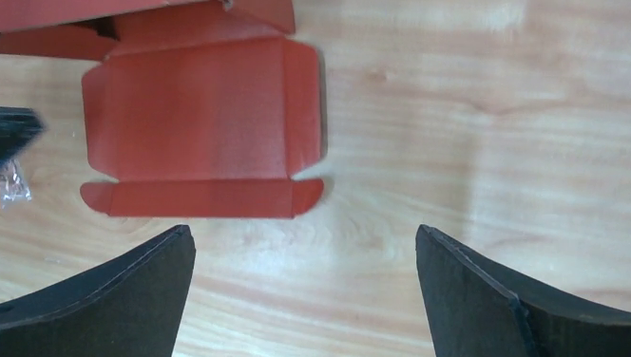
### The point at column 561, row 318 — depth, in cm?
6.5 cm

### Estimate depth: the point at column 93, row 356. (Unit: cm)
7.8 cm

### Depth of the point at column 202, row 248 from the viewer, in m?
0.253 m

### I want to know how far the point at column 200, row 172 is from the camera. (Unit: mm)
248 mm

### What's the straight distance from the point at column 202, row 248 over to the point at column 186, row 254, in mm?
118 mm

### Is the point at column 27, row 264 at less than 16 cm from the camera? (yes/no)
no

